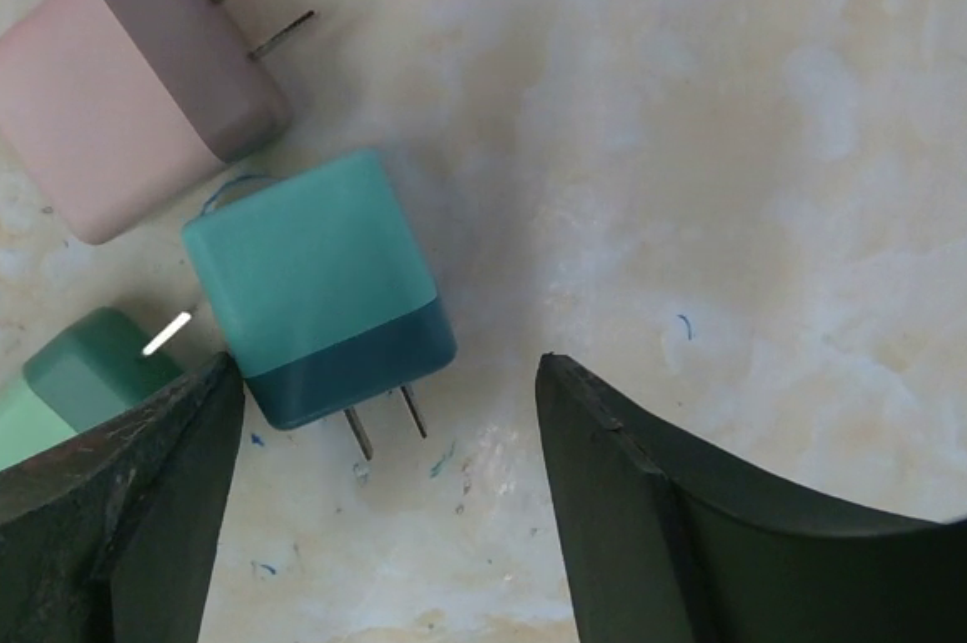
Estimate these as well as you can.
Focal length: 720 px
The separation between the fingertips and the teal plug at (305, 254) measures 3 centimetres.
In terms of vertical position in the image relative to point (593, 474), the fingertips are further up.
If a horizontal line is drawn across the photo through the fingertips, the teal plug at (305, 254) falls above it.
